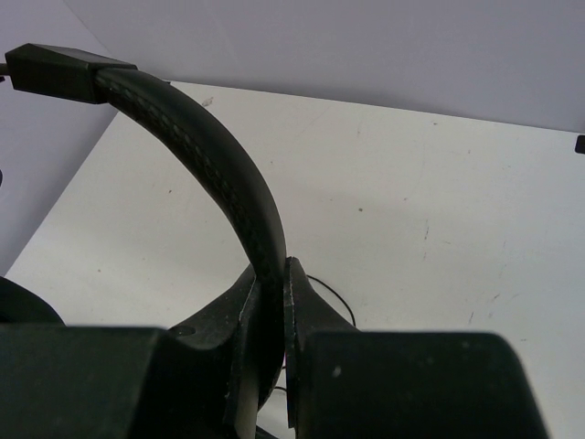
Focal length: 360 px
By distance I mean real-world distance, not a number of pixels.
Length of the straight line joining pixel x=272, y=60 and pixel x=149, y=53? 35.4 centimeters
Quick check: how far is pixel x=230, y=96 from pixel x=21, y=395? 86.0 centimeters
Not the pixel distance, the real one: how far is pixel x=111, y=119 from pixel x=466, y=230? 91.0 centimeters
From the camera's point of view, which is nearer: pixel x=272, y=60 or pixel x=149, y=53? pixel x=272, y=60
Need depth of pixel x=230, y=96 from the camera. 82.3 centimeters
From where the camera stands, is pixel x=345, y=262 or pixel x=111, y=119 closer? pixel x=345, y=262
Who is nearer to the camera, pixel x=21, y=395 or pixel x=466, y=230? pixel x=21, y=395
